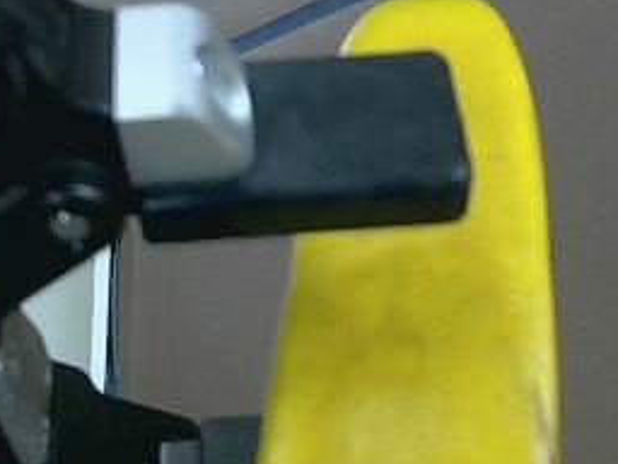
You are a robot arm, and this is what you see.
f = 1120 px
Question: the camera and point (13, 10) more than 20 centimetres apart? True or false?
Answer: false

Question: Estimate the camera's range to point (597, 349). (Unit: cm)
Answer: 40.2 centimetres

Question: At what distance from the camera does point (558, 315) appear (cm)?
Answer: 42.2 centimetres

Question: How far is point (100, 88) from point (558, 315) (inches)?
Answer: 12.4 inches

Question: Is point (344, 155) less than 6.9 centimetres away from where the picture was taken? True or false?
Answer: false

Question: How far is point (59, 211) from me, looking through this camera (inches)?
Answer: 5.7 inches

